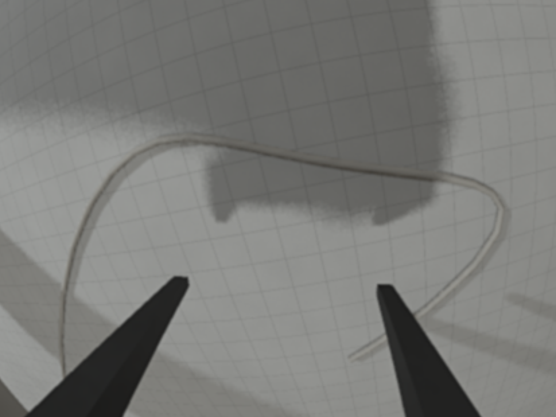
- gripper move toward point (19, 158): left by 164 mm, then up by 40 mm, then forward by 41 mm
- fingertip line-up move for point (233, 221): left by 26 mm, then up by 7 mm
- tool tip to point (233, 221) along axis: 43 mm
